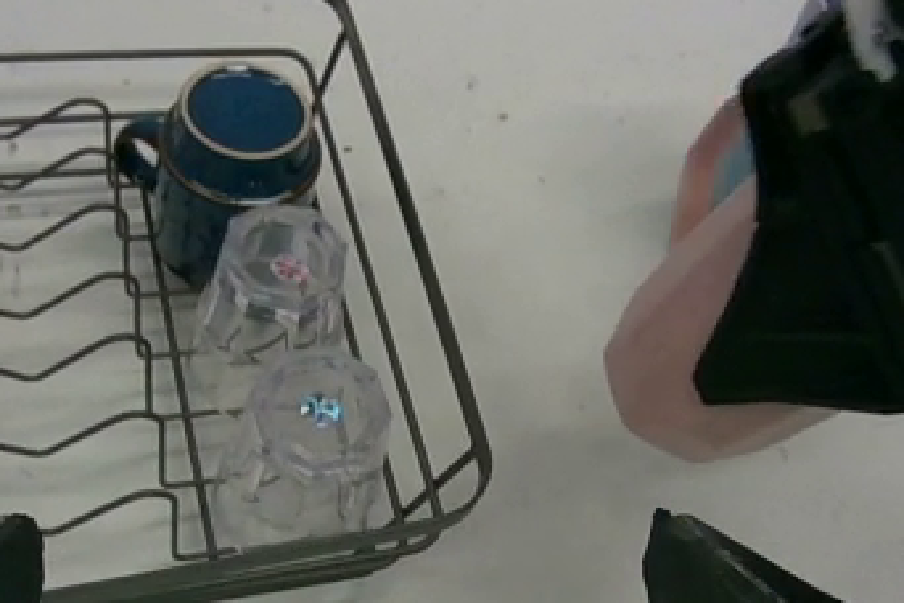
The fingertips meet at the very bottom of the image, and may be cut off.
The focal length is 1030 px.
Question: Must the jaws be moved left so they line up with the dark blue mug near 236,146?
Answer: yes

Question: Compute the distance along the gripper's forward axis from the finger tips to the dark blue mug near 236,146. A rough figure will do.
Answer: 249 mm

